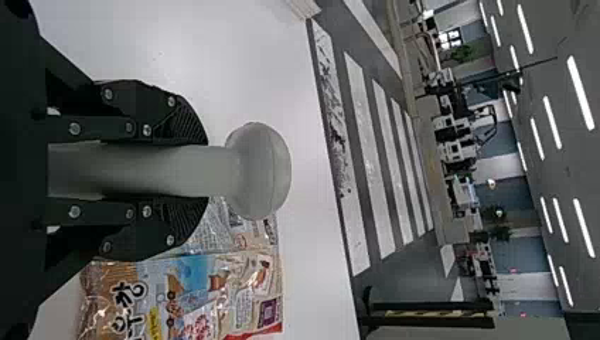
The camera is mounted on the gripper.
- If you measured from the camera, would the surface at (x=201, y=267) or the surface at (x=358, y=180) be closer?
= surface at (x=201, y=267)
- Does the gap between the lens and the surface at (x=457, y=308) exceed 3.9m? Write 1 for yes and 0 for no.
= 0
- Pick the farther one: the surface at (x=190, y=244) or the surface at (x=385, y=19).
= surface at (x=385, y=19)
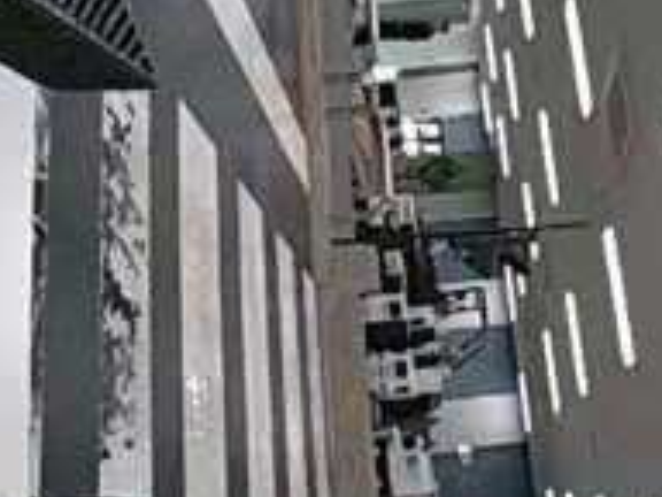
- If you measured from the camera, would the surface at (x=570, y=36) or the surface at (x=91, y=170) be closer?
= surface at (x=91, y=170)
- Does the gap between the lens and the surface at (x=136, y=443) exceed 2m? Write 1 for yes and 0 for no.
= 1
- Pick the farther one: the surface at (x=287, y=181) or the surface at (x=212, y=243).
= surface at (x=287, y=181)
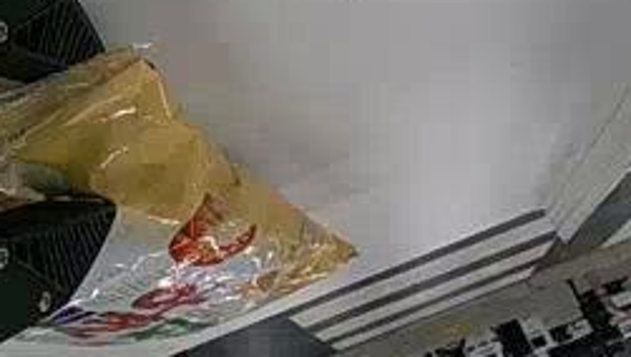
- If you measured from the camera, would the surface at (x=247, y=335) or the surface at (x=488, y=315) be closer?
= surface at (x=247, y=335)
- Does the gap between the lens and the surface at (x=302, y=320) exceed 3m? Write 1 for yes and 0 for no.
= 1
- Pick the farther one: the surface at (x=418, y=302) or the surface at (x=539, y=232).
= surface at (x=418, y=302)
